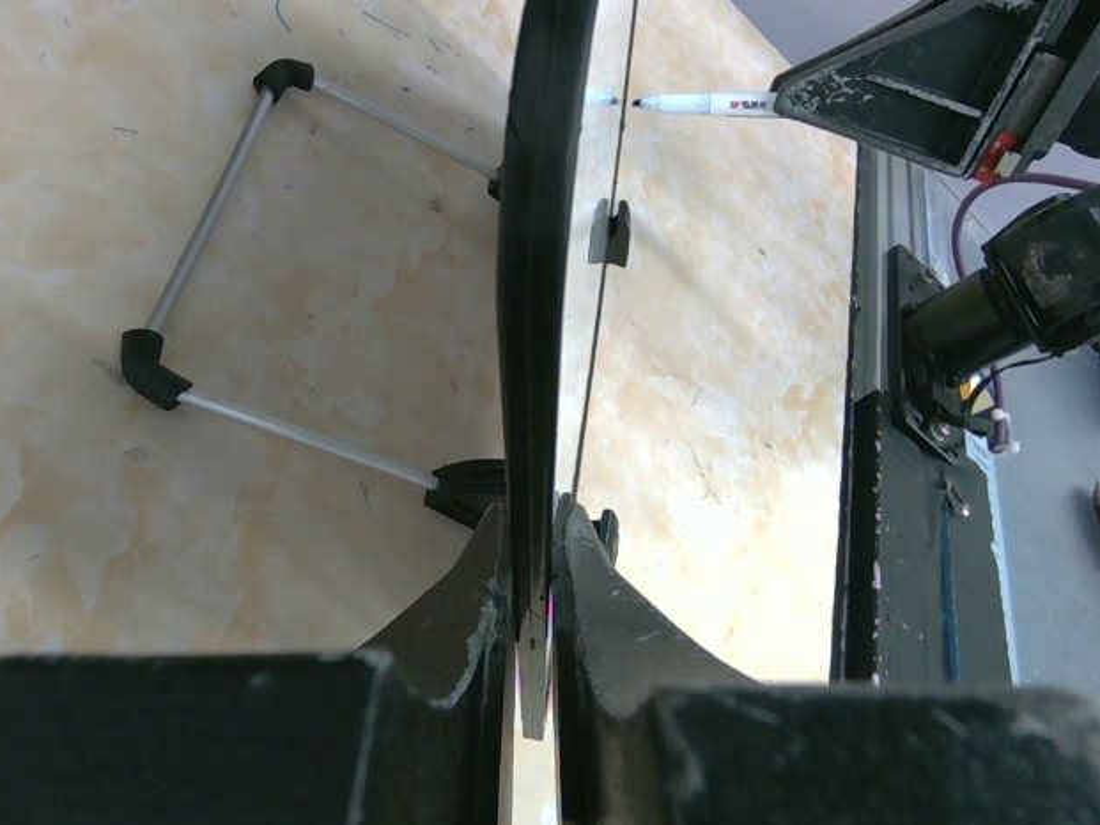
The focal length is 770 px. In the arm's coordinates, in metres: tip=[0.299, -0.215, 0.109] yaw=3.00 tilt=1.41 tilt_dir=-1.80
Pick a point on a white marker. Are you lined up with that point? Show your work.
White marker: at (737, 105)
Going straight down, the gripper lands at: (356, 639)
Gap right in the picture ≈ 0.113 m
Gap up in the picture ≈ 0.223 m
Picture right, in the arm's axes = (cos(yaw), sin(yaw)) = (cos(3.00), sin(3.00)) = (-0.990, 0.141)
Picture up, in the arm's axes = (-sin(yaw), cos(yaw)) = (-0.141, -0.990)
Move = gap right × picture right + gap up × picture up = 0.113 × (-0.990, 0.141) + 0.223 × (-0.141, -0.990) = (-0.143, -0.205) m
Target = tip + move = (0.299, -0.215) + (-0.143, -0.205) = (0.156, -0.420) m
Distance to move = √((-0.143)² + (-0.205)²) = 0.250 m
Lined up (within 0.02 m)? 0.250 ≥ 0.02, so no
